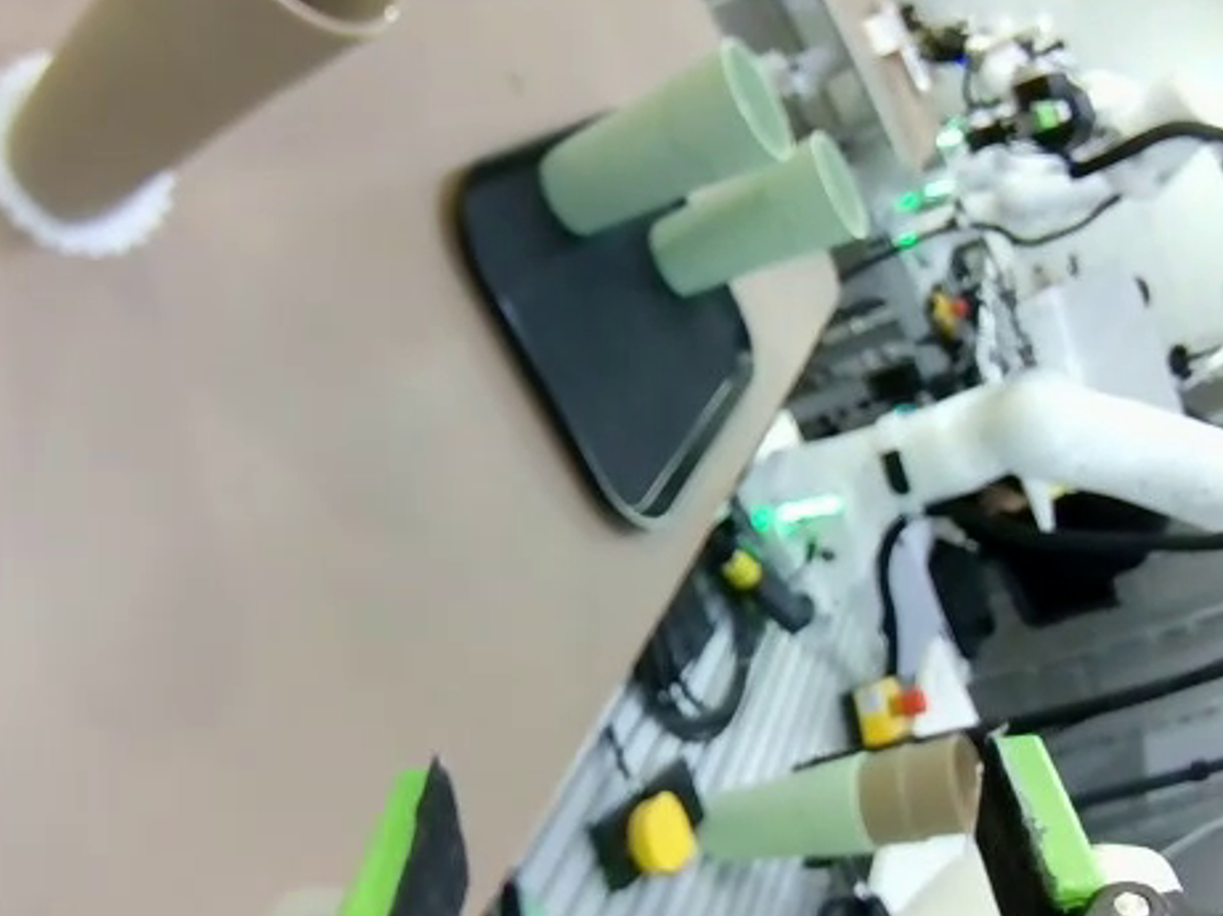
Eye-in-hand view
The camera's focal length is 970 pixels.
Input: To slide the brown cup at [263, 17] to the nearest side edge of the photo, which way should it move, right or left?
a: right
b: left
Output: b: left
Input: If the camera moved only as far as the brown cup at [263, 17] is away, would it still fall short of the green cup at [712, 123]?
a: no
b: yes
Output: b: yes
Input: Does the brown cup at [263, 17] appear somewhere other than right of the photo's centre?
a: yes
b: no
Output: a: yes
